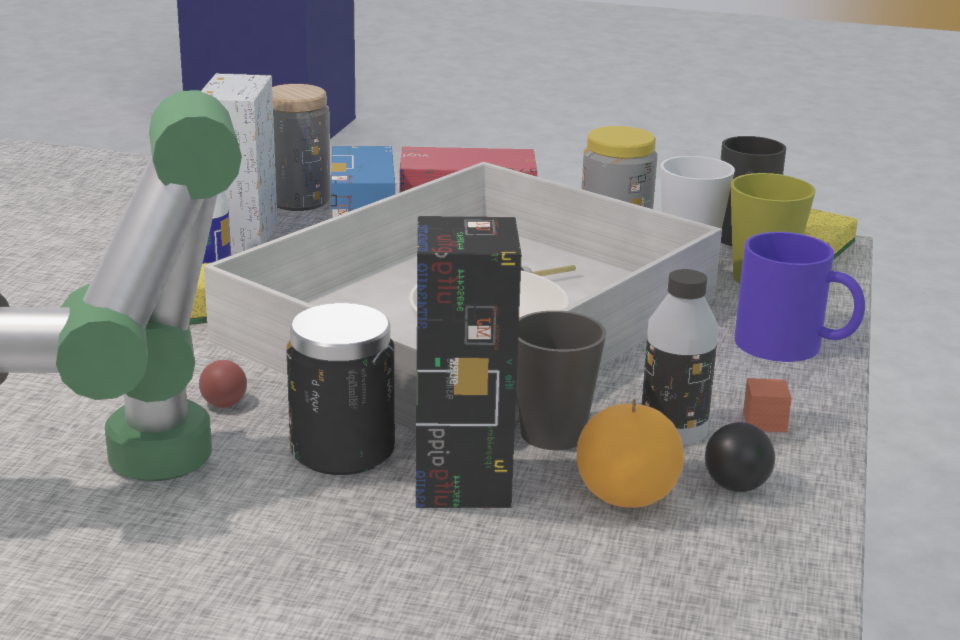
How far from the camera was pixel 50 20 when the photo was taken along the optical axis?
17.429ft

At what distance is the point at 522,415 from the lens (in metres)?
1.12

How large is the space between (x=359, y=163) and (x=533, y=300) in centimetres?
30.0

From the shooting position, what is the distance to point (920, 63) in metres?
5.05

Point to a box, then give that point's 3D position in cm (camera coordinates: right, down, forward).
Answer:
(466, 360), at (-1.0, 2.9, 98.1)

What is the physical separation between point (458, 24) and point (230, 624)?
4.72m

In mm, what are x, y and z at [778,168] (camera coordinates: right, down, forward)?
(320, -162, 1490)

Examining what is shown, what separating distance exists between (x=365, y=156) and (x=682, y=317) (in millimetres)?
546

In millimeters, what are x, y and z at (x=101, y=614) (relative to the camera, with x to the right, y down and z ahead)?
(-247, 192, 908)

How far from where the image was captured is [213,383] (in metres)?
1.14

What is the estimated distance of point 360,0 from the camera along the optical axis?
576.8cm

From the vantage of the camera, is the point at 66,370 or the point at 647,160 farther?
the point at 647,160

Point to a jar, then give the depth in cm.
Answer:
[621, 164], 149.6 cm

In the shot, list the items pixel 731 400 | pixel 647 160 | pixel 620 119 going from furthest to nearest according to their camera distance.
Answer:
pixel 620 119
pixel 647 160
pixel 731 400

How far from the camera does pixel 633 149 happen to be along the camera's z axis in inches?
58.79

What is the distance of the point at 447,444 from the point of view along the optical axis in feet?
3.31

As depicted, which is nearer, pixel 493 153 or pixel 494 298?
pixel 494 298

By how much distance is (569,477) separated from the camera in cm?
107.7

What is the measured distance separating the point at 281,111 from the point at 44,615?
2.509 feet
